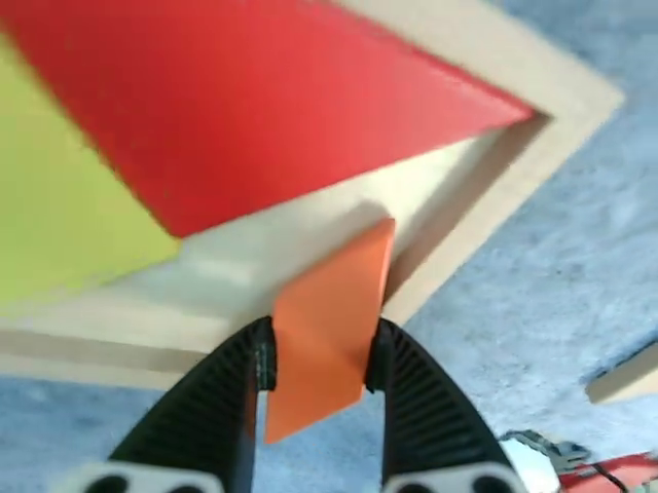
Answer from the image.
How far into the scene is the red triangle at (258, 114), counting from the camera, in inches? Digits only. 3.0
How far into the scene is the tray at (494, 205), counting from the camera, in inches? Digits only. 3.9
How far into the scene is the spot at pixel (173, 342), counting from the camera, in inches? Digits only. 5.1
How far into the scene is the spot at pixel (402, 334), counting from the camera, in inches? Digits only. 4.4
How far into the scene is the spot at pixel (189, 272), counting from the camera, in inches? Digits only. 4.3
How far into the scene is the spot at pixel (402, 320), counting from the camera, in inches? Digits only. 4.9
